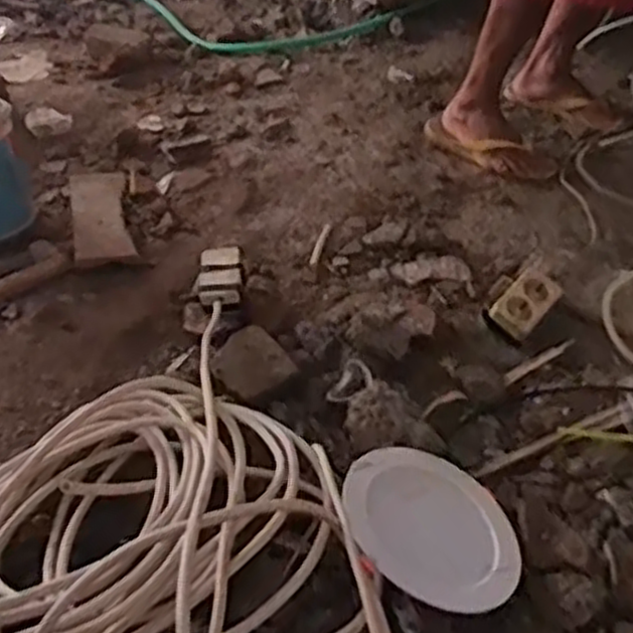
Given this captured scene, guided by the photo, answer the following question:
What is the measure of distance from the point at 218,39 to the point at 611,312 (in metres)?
1.217

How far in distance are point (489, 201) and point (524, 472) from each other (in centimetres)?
55.2

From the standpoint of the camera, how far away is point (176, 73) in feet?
5.494

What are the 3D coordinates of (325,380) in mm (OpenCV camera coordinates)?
(10, 78, 971)

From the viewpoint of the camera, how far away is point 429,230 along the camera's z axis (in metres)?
1.244

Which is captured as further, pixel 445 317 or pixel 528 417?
pixel 445 317

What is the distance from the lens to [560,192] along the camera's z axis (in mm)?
1367

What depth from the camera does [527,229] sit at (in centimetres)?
124.5

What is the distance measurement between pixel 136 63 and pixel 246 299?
0.898m

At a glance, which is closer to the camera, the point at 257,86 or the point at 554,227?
the point at 554,227

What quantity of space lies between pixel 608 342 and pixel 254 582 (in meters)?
0.567

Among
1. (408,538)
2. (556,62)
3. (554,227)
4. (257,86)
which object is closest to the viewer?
(408,538)

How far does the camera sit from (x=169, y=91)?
5.321ft

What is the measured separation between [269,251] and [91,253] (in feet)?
0.904

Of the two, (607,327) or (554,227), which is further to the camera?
(554,227)

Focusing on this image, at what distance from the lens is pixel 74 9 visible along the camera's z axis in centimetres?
199.9

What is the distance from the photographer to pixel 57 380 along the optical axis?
98.2 cm

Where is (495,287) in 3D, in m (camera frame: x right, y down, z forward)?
(0.255, -0.044, 1.141)

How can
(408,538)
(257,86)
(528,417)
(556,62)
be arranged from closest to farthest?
(408,538), (528,417), (556,62), (257,86)

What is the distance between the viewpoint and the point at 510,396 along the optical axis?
39.39 inches

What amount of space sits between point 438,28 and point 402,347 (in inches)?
44.11

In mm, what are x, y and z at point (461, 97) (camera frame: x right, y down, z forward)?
(264, -402, 1416)

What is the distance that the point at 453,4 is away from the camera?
1.840 meters
